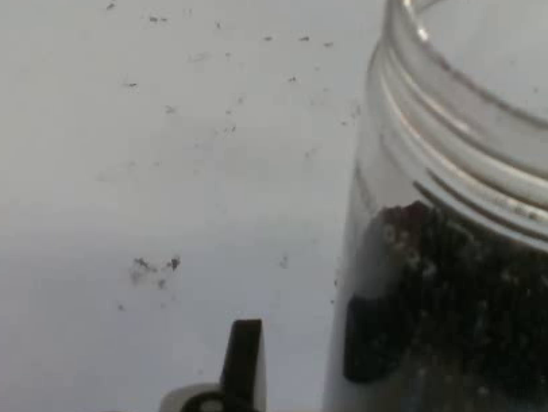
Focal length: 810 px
How much farther the point at [76, 108] is than the point at [157, 381] from the camera: nine centimetres.
Along the camera's viewing axis, the point at [230, 57] is thirty-eight centimetres out.
The camera sees the point at [363, 95] at a depth of thirty-six centimetres.
The distance between the lens and the point at [65, 208] is thirty-two centimetres.
In the real scene, the point at [230, 57] and the point at [363, 95] are separated by seven centimetres, point to point.
The point at [47, 251] lies at roughly thirty centimetres from the camera.
Along the camera's viewing axis, the point at [294, 351] is twenty-seven centimetres out.
In the real scene, the point at [47, 251] and the point at [65, 208] are separated by two centimetres, point to point.
